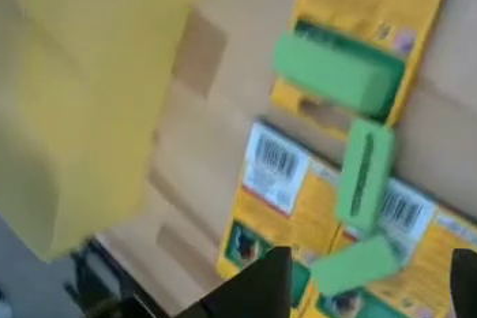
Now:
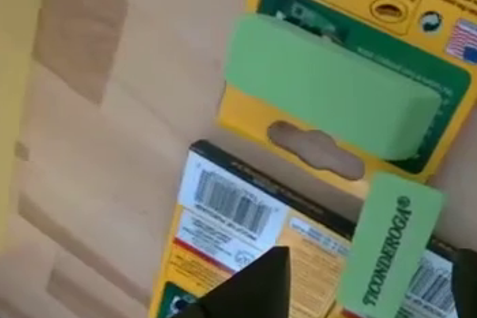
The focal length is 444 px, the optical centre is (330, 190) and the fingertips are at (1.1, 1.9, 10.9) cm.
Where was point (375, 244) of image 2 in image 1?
[354, 170]
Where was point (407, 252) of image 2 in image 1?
[374, 175]
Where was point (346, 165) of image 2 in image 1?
[341, 123]
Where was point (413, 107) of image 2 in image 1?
[372, 79]
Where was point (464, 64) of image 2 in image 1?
[403, 53]
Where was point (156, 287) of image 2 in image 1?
[226, 227]
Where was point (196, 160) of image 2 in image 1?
[257, 128]
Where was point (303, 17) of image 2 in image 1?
[317, 33]
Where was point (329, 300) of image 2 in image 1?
[335, 225]
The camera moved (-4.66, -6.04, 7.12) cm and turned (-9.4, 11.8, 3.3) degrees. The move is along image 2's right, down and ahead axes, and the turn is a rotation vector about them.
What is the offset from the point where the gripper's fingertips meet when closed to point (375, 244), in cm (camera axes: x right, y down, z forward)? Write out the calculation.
Match in image 1: (354, 170)
Lens distortion: small
Corrected for the turn = (354, 170) rotated by (9.4, -11.8, -3.3) degrees = (258, 96)
Disparity in y = 96 − 244 = -148 px
Pixels from centre = 96 − 190 = -94 px
Depth = (focal length × move down − pixels from centre × move ahead) ÷ disparity = (444 × (-6.04) − (-94) × 7.12) ÷ (-148) = (-2681.76 − (-669.28)) ÷ (-148) = -2012.48 ÷ (-148) = 13.6 cm
Right of the camera = (x − centre x) × depth ÷ focal length = (375 − 330) × 13.6 ÷ 444 = 1.4 cm
Down from the camera = (y − centre y) × depth ÷ focal length = (244 − 190) × 13.6 ÷ 444 = 1.7 cm
Offset = (right, down, depth) − fingertips = (1.4, 1.7, 13.6) − (1.1, 1.9, 10.9) = (0.3, -0.2, 2.7) cm
Between the fingers? no
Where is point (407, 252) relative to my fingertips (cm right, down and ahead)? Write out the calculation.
Match in image 1: (374, 175)
Lens distortion: small
Corrected for the turn = (374, 175) rotated by (9.4, -11.8, -3.3) degrees = (279, 101)
Disparity in y = 101 − 252 = -151 px
Pixels from centre = 101 − 190 = -89 px
Depth = (focal length × move down − pixels from centre × move ahead) ÷ disparity = (444 × (-6.04) − (-89) × 7.12) ÷ (-151) = (-2681.76 − (-633.68)) ÷ (-151) = -2048.08 ÷ (-151) = 13.6 cm
Right of the camera = (x − centre x) × depth ÷ focal length = (407 − 330) × 13.6 ÷ 444 = 2.4 cm
Down from the camera = (y − centre y) × depth ÷ focal length = (252 − 190) × 13.6 ÷ 444 = 1.9 cm
Offset = (right, down, depth) − fingertips = (2.4, 1.9, 13.6) − (1.1, 1.9, 10.9) = (1.3, 0.0, 2.7) cm
Between the fingers? no
